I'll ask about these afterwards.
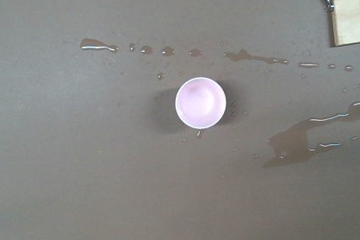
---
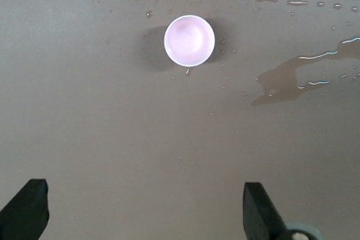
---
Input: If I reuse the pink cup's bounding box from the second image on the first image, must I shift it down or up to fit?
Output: down
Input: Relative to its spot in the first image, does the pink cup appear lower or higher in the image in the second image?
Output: higher
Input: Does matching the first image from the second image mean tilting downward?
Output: no
